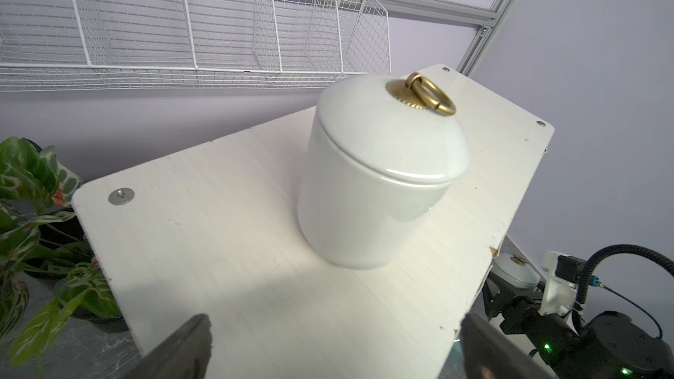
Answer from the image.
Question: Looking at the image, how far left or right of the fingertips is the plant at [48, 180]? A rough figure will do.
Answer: Left: 27 cm.

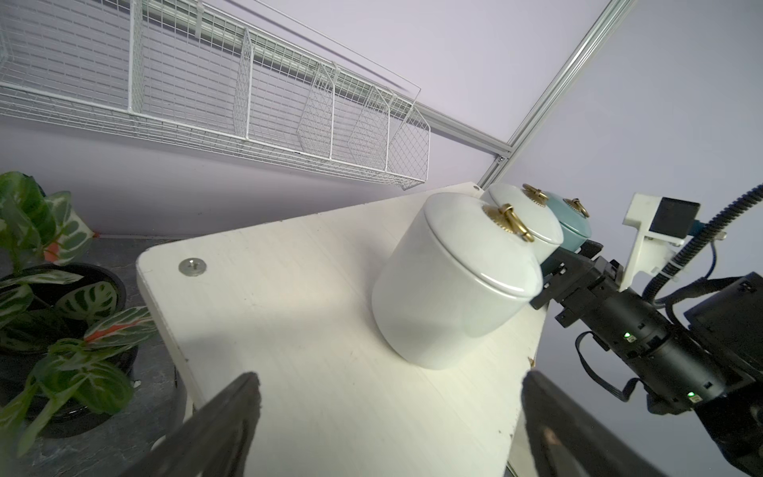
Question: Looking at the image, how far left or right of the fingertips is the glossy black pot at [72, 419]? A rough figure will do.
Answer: Left: 33 cm.

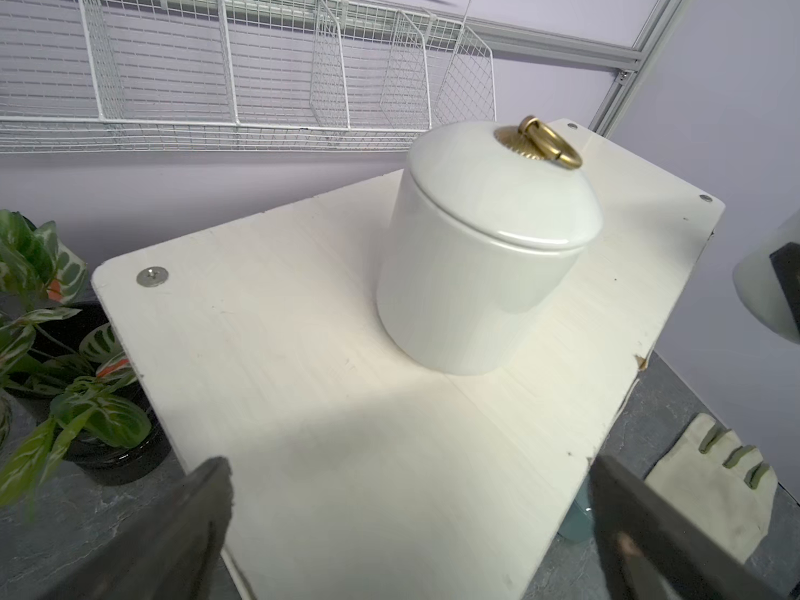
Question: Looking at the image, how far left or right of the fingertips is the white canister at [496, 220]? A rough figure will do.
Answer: Right: 3 cm.

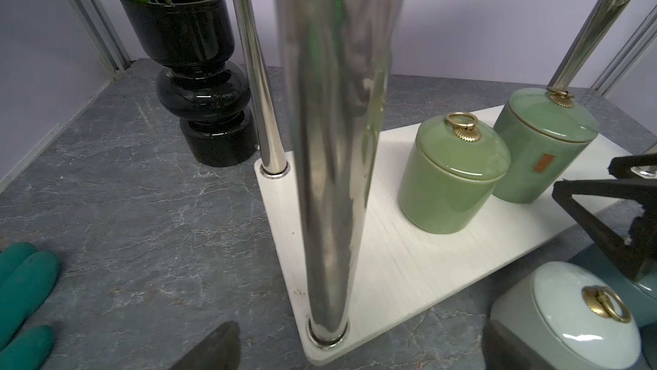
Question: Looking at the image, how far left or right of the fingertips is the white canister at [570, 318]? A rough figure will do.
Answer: Right: 15 cm.

